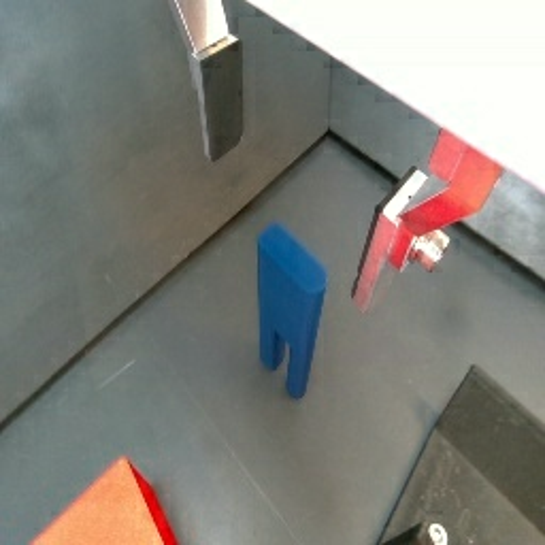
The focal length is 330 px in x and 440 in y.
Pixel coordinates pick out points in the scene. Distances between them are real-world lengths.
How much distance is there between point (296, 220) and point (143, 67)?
0.529 ft

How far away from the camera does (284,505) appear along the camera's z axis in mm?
205

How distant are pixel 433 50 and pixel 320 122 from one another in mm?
308

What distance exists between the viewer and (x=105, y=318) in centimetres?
25.2

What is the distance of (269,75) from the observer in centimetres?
32.4

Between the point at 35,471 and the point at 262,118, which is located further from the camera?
the point at 262,118

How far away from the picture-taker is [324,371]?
24.6 centimetres

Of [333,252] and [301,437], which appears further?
[333,252]

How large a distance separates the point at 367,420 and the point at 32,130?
27.3 centimetres

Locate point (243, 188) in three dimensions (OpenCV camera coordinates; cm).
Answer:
(-2.1, -6.0, 31.2)

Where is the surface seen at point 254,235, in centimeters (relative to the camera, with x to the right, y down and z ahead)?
(-1.1, -2.7, 30.7)

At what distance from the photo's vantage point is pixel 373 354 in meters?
0.253

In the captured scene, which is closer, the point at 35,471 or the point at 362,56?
the point at 362,56

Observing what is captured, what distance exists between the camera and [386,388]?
24.1 centimetres

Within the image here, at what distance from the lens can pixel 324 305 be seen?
10.74 inches

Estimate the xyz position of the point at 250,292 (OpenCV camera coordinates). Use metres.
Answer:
(-0.013, 0.011, 0.278)

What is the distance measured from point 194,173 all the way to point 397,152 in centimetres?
20.0

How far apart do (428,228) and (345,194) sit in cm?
24.1

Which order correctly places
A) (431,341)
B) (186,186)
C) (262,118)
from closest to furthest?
(431,341) < (186,186) < (262,118)

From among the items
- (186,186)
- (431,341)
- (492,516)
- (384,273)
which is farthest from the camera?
(186,186)

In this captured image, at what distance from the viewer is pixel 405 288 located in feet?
0.923

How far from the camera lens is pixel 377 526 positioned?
0.200 meters

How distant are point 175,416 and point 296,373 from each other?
0.289 ft
